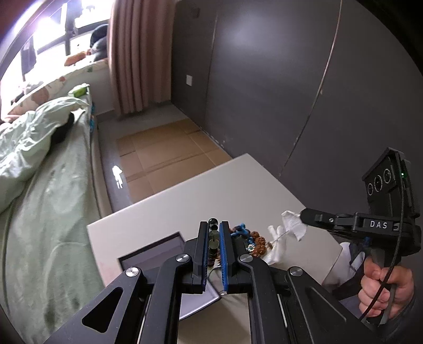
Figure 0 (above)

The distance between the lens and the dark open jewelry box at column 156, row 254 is 21.8 centimetres.
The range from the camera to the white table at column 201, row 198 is 32.7 centimetres.
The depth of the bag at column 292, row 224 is 17.9 centimetres.
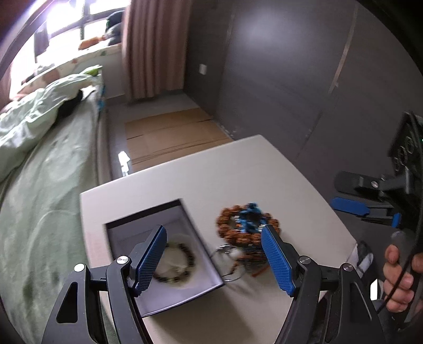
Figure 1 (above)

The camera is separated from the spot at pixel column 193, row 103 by 136.9 centimetres.
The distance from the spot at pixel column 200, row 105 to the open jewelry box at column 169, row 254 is 137.1 centimetres.
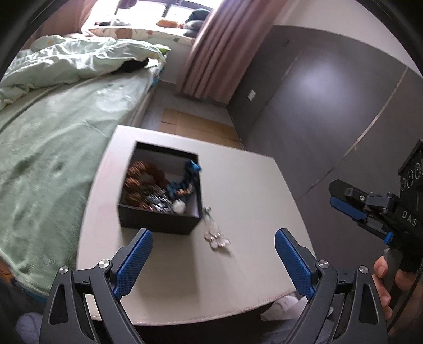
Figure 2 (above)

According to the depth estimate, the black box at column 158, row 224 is 18.8 centimetres from the camera.
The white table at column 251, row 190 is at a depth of 33.6 centimetres.
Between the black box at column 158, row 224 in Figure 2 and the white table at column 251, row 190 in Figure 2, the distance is 21.2 centimetres.
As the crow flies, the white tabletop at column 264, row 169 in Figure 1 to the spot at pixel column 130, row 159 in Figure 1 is 80.9 centimetres.
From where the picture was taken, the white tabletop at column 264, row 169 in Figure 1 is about 31.8 centimetres away.
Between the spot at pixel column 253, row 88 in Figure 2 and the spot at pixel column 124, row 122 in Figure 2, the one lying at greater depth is the spot at pixel column 253, row 88 in Figure 2.
